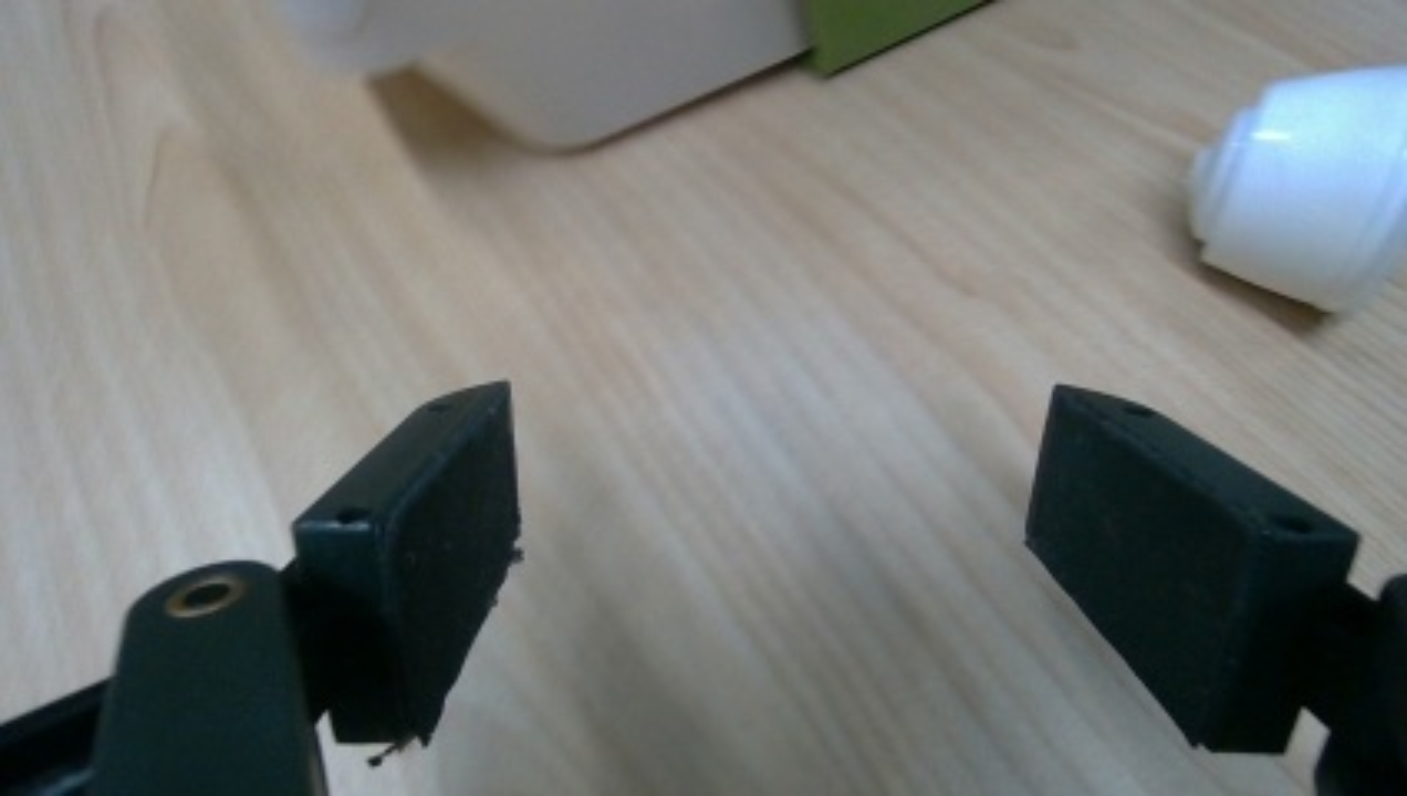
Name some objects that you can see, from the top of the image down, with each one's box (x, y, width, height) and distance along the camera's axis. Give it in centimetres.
- white plastic container: [279, 0, 527, 149]; 15.3 cm
- white plastic container: [1191, 66, 216, 246]; 14.0 cm

